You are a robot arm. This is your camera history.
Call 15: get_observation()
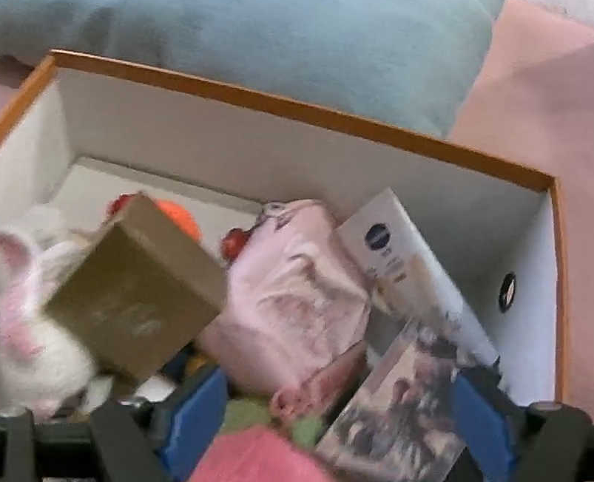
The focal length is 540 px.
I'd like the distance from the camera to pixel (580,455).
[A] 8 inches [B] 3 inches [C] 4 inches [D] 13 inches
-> [B]
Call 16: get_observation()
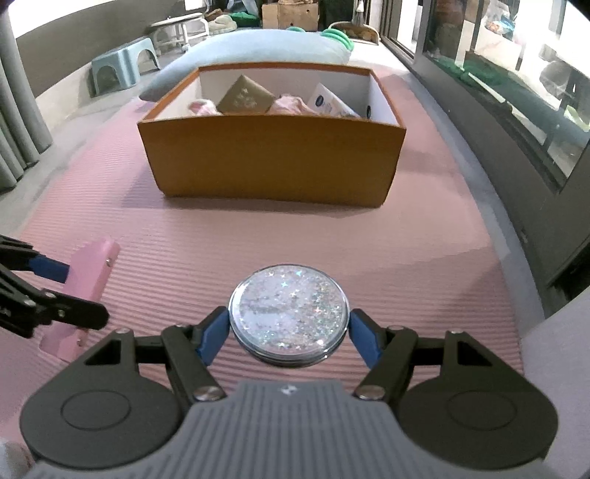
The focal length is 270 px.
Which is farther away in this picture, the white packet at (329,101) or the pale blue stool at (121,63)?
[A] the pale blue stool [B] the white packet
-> [A]
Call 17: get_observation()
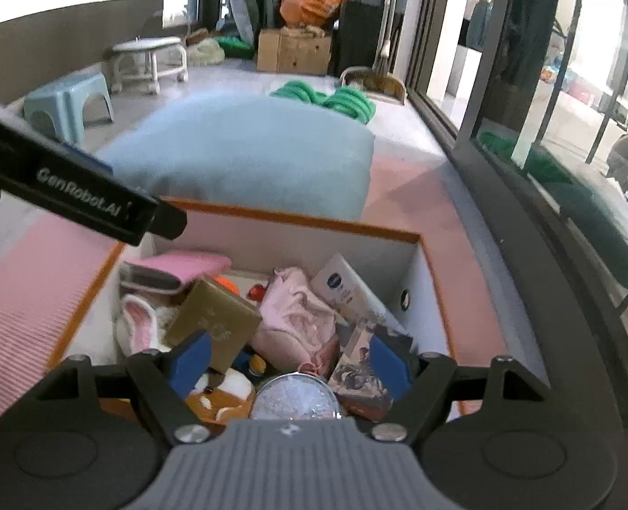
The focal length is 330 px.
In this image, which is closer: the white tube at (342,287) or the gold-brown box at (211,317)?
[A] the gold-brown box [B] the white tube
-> [A]
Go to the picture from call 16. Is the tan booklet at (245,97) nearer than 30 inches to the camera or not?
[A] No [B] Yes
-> [B]
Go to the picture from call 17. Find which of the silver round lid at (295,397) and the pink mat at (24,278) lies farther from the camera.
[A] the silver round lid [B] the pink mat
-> [B]
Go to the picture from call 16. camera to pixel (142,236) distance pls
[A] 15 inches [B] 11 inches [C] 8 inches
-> [B]
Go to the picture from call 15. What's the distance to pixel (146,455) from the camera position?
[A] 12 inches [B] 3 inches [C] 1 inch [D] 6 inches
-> [B]
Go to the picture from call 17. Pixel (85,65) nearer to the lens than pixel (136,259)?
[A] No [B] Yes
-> [A]
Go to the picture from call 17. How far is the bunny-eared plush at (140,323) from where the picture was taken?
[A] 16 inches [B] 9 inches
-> [B]
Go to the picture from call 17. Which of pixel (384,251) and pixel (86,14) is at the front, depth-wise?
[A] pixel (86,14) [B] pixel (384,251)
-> [B]
